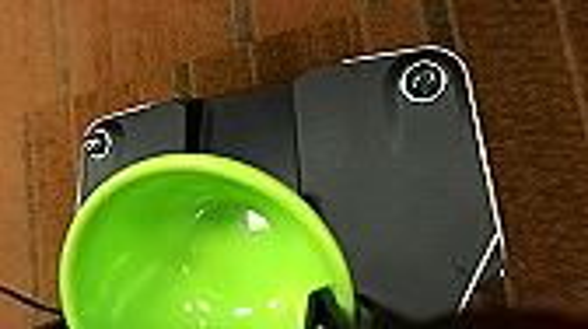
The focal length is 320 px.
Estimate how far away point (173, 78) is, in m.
0.847
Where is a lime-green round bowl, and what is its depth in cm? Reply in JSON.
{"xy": [201, 250], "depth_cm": 15.9}
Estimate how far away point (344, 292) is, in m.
0.119
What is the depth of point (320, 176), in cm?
44.2
